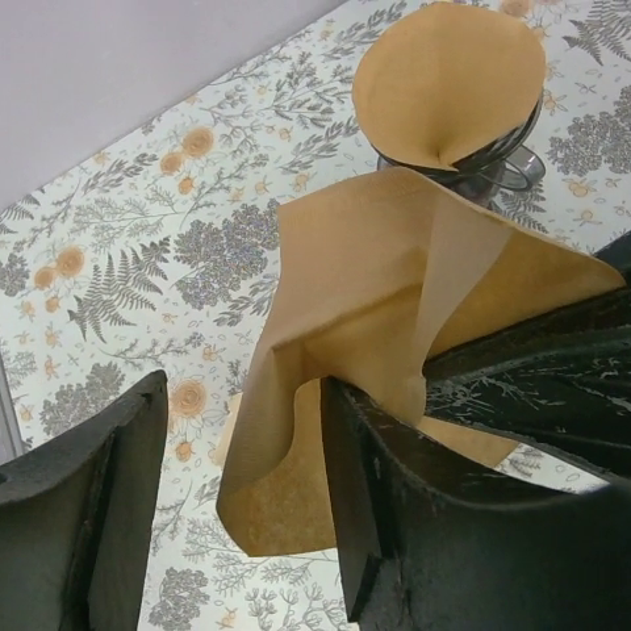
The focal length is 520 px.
Prompt: Give the depth of the brown paper coffee filter at pixel (454,78) relative to the camera. Give it in inches. Reply in plain English.
Response: The brown paper coffee filter at pixel (454,78) sits 13.5 in from the camera.

Prompt: The brown paper coffee filter at pixel (454,78), left of the hand or right of it? Reply in plain English.
Response: To bring the tool in line with the brown paper coffee filter at pixel (454,78), nudge it right.

